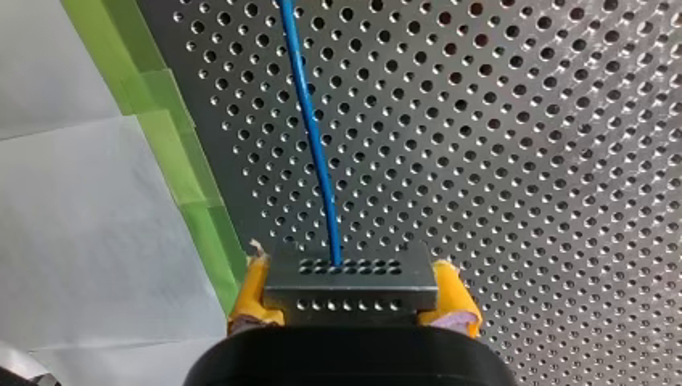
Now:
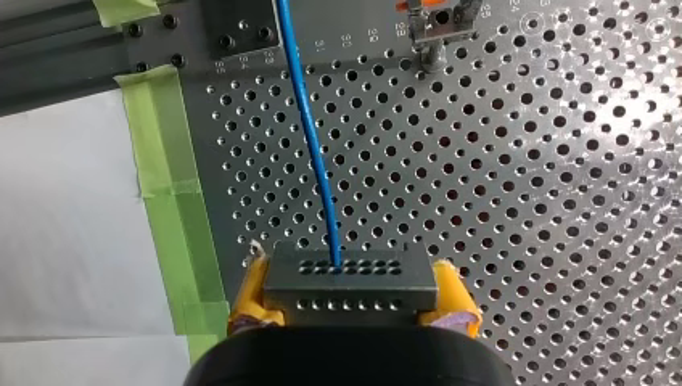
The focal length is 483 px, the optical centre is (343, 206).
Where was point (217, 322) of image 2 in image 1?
[165, 95]
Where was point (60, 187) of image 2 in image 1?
out of view
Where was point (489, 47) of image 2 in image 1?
out of view
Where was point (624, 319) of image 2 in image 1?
[626, 18]
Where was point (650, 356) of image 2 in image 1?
[652, 59]
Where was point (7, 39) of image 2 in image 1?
out of view
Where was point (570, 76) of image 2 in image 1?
out of view
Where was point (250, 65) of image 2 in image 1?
out of view
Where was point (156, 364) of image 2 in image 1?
[114, 151]
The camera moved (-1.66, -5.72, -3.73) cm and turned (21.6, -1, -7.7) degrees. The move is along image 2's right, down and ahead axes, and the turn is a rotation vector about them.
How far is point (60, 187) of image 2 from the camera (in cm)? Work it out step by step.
In image 1: out of view, so can't triangulate
Depth by eye ≈ 41.1 cm
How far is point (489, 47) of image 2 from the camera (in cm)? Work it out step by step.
In image 1: out of view, so can't triangulate
Depth by eye ≈ 35.0 cm
